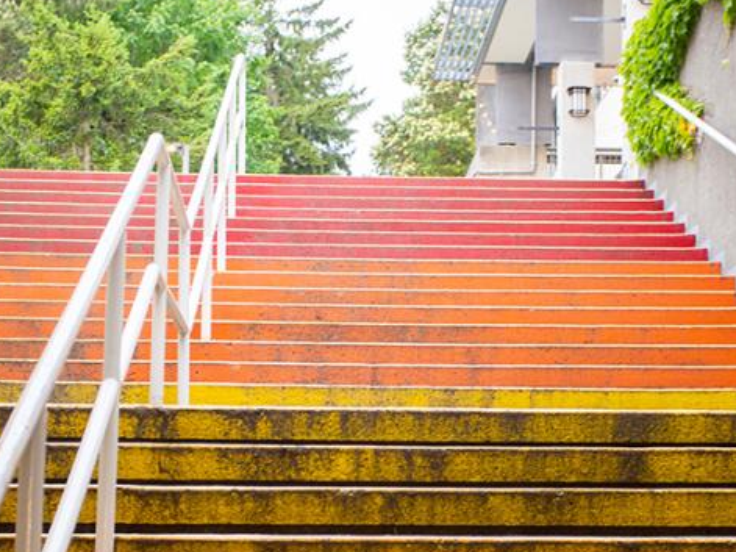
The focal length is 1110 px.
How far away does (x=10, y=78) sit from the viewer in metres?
28.0

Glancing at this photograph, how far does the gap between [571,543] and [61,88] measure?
13970mm

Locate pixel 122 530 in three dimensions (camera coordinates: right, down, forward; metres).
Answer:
(-0.73, 0.76, 3.32)

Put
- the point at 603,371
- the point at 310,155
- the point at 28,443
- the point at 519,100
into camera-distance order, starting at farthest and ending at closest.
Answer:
the point at 310,155 > the point at 519,100 > the point at 603,371 > the point at 28,443

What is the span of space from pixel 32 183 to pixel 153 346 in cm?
570

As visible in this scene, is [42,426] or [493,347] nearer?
[42,426]

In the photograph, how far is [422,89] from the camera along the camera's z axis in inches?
1495

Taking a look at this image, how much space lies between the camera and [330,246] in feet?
24.5

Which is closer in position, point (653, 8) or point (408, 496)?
point (408, 496)

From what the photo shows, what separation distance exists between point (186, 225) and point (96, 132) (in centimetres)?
1306

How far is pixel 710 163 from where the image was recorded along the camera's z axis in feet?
24.6

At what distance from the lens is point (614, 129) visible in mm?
17626

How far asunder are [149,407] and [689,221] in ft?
17.8

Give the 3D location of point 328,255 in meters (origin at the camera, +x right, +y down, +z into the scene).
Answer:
(-0.26, -0.14, 7.43)

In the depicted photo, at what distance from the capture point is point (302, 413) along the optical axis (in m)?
3.69

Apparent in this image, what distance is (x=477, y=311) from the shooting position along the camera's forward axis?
6335 mm

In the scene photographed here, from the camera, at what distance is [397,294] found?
6552mm

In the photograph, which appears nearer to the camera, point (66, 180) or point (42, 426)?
point (42, 426)

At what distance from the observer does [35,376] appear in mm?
1982

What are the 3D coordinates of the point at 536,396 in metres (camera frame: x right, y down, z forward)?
(0.67, 0.48, 4.44)

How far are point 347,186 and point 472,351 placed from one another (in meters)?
3.46

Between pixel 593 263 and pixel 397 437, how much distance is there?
3792 mm

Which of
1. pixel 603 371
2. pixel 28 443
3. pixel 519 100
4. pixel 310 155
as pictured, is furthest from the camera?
pixel 310 155
